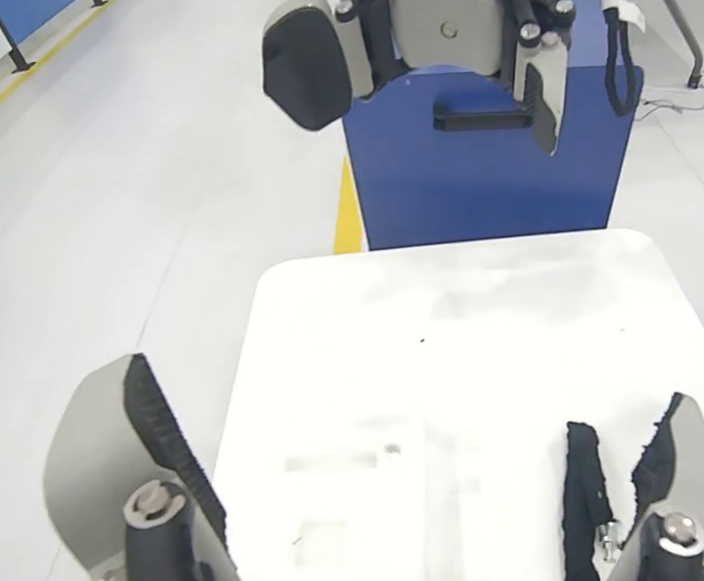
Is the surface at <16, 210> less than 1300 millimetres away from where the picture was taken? no
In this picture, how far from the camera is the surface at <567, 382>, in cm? Around 52.8 centimetres.
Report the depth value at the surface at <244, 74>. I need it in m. Its depth is about 3.058 metres.
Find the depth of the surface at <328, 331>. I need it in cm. Its depth is about 66.1 centimetres.
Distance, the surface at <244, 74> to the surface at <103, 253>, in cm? Roughly 154.7 centimetres in a straight line.
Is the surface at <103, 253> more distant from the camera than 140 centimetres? yes
